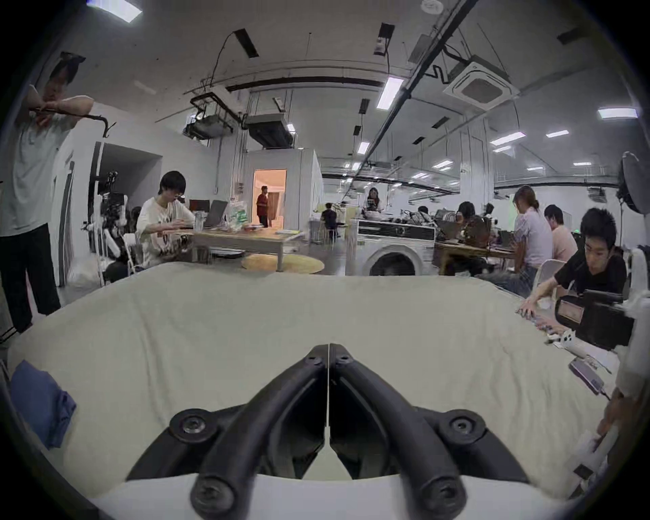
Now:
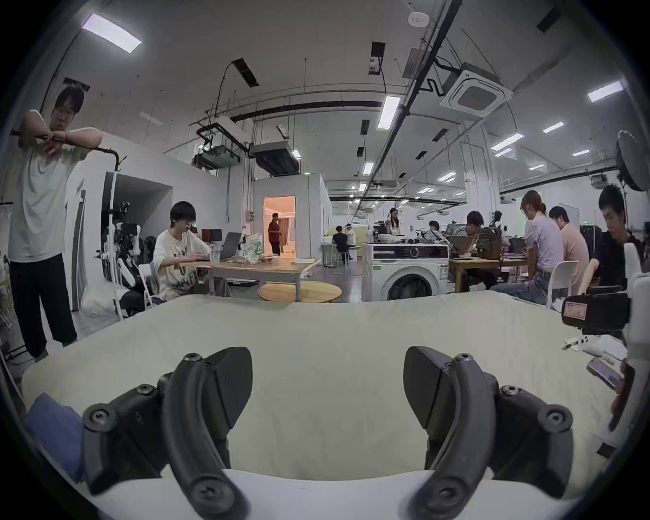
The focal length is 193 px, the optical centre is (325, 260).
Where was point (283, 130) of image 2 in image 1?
[280, 103]
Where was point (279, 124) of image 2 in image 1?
[275, 96]
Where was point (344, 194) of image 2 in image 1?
[337, 172]
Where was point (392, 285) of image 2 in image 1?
[375, 262]
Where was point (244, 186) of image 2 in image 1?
[236, 157]
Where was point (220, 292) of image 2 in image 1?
[203, 261]
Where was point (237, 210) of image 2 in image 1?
[226, 181]
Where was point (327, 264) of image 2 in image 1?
[314, 240]
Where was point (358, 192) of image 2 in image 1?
[351, 171]
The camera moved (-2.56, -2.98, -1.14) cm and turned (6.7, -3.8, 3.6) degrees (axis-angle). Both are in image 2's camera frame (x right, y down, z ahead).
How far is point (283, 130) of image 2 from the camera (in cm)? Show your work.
In image 1: (280, 103)
Lens distortion: too large to triangulate
Depth ≈ 558.9 cm
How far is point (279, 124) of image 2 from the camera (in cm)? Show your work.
In image 1: (275, 96)
Lens distortion: too large to triangulate
Depth ≈ 541.4 cm
